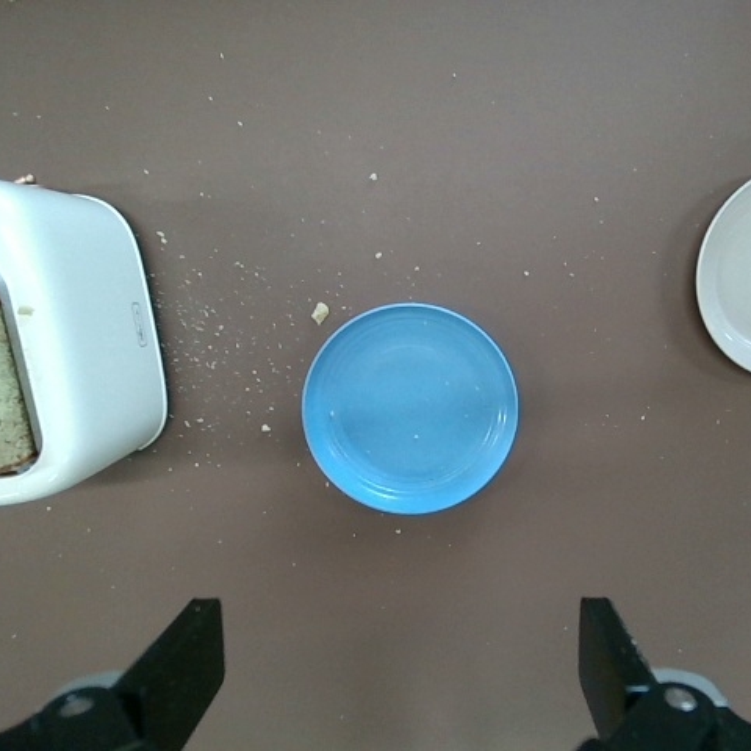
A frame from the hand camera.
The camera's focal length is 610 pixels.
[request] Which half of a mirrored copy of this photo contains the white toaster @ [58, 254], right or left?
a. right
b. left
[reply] a
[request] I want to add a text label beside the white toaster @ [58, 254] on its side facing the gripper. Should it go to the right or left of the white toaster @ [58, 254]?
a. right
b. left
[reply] a
